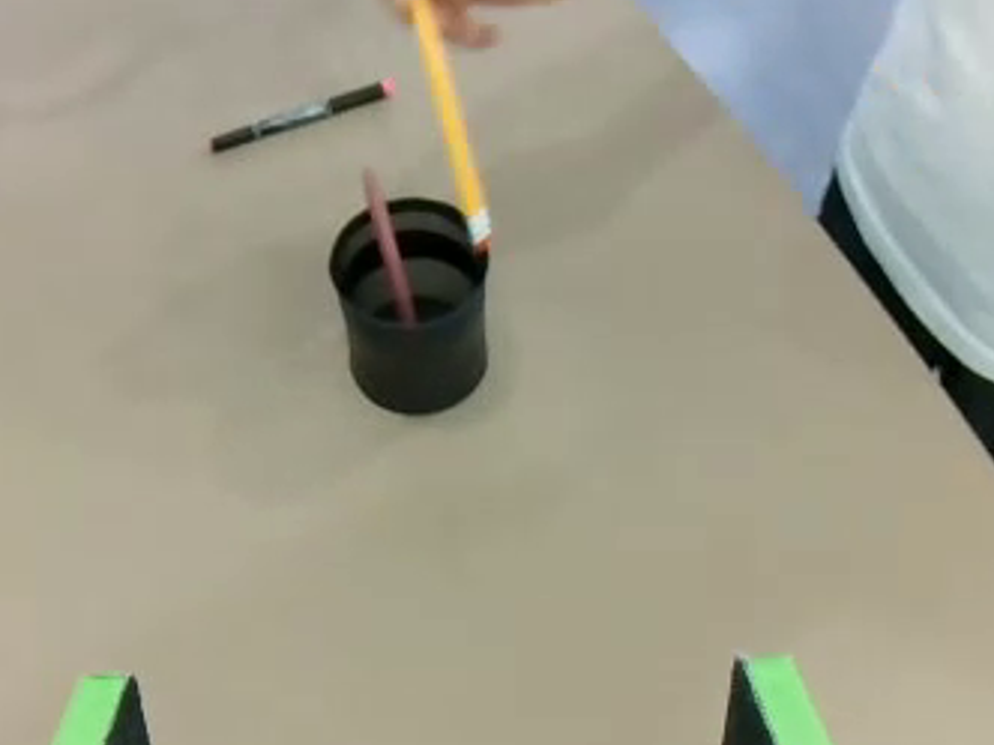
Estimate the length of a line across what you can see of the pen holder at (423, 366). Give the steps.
Physical span ≈ 11.9 cm
Opposite edges: (394, 201), (439, 409)
Span in pixels = √((439 - 394)² + (409 - 201)²) = 213 px
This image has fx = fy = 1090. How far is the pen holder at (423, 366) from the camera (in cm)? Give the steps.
Distance from the camera = focal length × physical span / span in pixels = 1090 × 11.9 / 213 = 60.9 cm
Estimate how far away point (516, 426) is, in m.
0.619
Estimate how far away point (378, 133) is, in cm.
73.1
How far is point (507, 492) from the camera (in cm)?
60.0
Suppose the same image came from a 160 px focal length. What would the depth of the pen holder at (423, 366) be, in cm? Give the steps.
Distance from the camera = focal length × physical span / span in pixels = 160 × 11.9 / 213 = 8.9 cm
